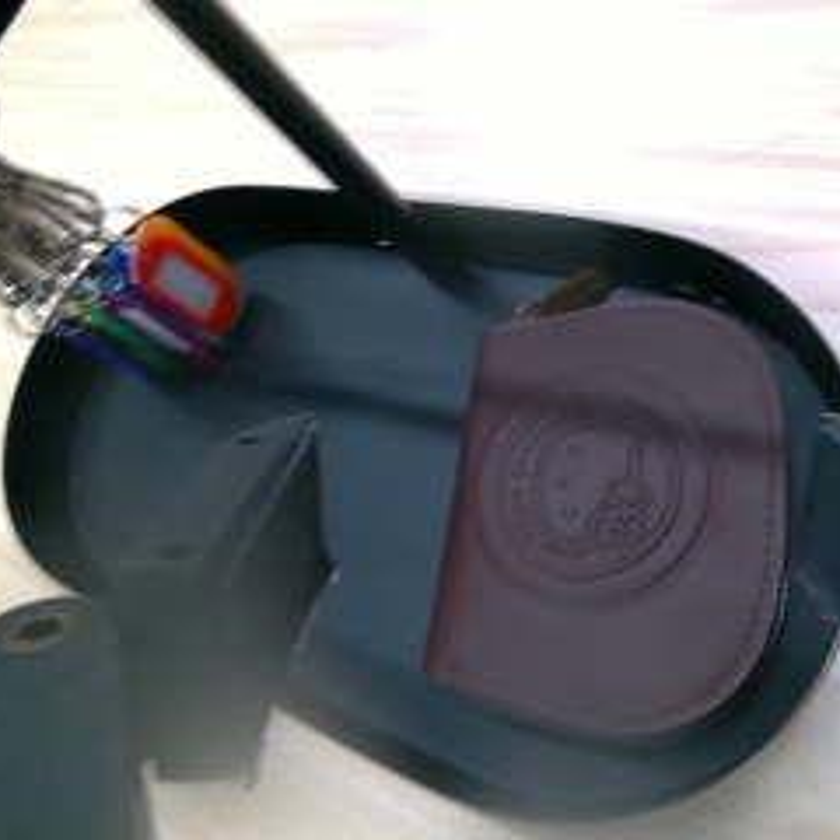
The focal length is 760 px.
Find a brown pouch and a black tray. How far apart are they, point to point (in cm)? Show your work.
Brown pouch: pixel (614, 572), depth: about 17.7 cm
Black tray: pixel (355, 341), depth: about 26.8 cm
Gap across the image: about 10.0 cm
Depth gap = 26.8 - 17.7 = 9.1 cm
Total distance = sqrt(gap across the image^2 + depth gap^2) = sqrt(10.0^2 + 9.1^2) = 13.5 cm
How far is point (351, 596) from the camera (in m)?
0.232
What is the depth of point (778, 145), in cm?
23.5
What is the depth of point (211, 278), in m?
0.276
